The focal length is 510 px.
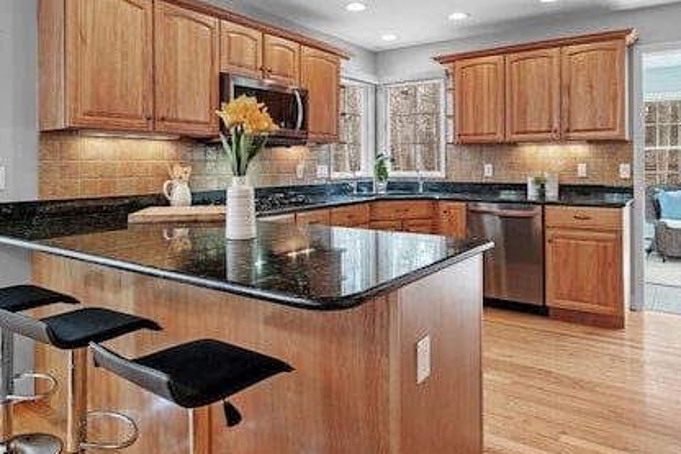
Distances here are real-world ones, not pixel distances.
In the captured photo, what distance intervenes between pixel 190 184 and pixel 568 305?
3030mm

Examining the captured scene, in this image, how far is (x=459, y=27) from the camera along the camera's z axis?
181 inches

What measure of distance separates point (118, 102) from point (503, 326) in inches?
122

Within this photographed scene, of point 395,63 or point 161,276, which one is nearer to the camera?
point 161,276

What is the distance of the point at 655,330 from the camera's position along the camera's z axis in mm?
3803

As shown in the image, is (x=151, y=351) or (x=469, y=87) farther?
(x=469, y=87)

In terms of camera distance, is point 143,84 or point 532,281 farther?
point 532,281

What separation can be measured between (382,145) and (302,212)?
2181 mm

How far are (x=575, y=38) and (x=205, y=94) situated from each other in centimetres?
294

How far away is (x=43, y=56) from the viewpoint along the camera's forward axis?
109 inches

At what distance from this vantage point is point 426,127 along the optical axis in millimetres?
5453

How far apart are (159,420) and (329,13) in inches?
131

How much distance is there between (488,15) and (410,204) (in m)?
1.78

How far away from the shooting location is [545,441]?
2.34 meters

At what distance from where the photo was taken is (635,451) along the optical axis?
2.25 m

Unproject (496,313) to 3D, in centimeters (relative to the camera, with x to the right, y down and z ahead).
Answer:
(132, 71, 435)

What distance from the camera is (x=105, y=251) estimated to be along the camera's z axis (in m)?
1.83

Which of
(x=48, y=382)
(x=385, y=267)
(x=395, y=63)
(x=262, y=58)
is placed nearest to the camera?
(x=385, y=267)

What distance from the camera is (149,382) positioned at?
1.24 meters

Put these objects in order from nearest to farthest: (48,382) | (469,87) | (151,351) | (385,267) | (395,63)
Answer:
(385,267)
(151,351)
(48,382)
(469,87)
(395,63)

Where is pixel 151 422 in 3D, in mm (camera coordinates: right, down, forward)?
(-765, 783, 2225)

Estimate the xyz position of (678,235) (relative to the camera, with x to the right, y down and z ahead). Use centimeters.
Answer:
(410, 9, 609)

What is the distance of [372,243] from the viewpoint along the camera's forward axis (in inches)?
76.2
